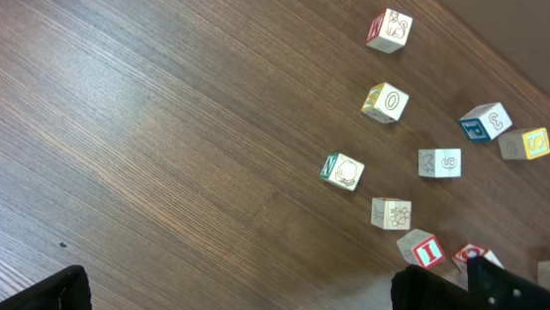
If the gripper slid straight sideways into the pale block located at 341,171, which side of the pale block located at 341,171, as the camera sees it, would take the hit, right or left? Answer: Left.
Suppose the right side of the image were blacked out. Would the wooden cube located at 390,29 be hidden? Answer: Yes.
